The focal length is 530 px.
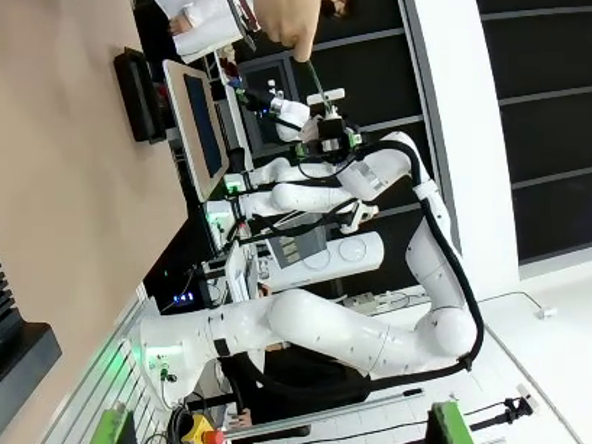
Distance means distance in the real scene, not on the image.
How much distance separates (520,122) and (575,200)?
112.6 centimetres

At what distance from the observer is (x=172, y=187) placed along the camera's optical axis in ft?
3.743

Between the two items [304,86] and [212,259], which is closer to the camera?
[212,259]

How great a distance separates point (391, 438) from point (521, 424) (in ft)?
3.299

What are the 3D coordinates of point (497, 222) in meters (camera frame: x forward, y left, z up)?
(5.058, -2.035, 0.026)

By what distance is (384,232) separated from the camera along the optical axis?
537.1 centimetres

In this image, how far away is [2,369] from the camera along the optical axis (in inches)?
11.99

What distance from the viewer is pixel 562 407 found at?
329.8 cm

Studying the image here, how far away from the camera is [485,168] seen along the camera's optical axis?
4914 mm

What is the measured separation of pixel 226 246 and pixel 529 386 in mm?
2764

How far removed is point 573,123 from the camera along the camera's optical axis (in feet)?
16.528

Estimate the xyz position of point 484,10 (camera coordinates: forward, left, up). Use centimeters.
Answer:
(472.0, -185.8, 212.7)

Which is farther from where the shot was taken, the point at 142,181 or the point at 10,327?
the point at 142,181

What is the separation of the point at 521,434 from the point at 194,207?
2.718 metres

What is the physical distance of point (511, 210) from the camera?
5.037m

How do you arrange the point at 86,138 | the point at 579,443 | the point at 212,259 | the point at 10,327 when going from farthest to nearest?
1. the point at 579,443
2. the point at 212,259
3. the point at 86,138
4. the point at 10,327

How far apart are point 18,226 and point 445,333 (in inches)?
34.48

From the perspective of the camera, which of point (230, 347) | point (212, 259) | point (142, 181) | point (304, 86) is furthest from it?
point (304, 86)

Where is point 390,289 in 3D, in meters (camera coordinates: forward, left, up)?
(5.527, -1.010, -0.719)

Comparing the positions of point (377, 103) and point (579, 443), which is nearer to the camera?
point (579, 443)

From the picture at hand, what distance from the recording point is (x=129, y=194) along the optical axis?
0.826 metres

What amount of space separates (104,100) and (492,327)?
15.049 ft

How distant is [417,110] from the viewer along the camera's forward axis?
5.102 metres
